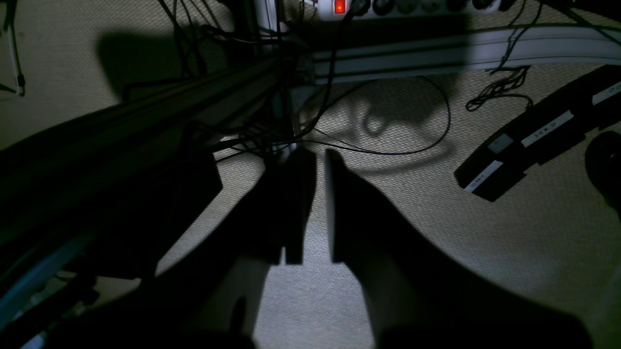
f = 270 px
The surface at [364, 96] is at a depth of 0.564 metres.
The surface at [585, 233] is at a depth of 0.619 metres.
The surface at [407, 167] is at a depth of 0.618 metres.
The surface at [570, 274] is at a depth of 0.680 metres.
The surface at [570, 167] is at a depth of 0.556 metres.
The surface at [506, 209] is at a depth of 0.622 metres.
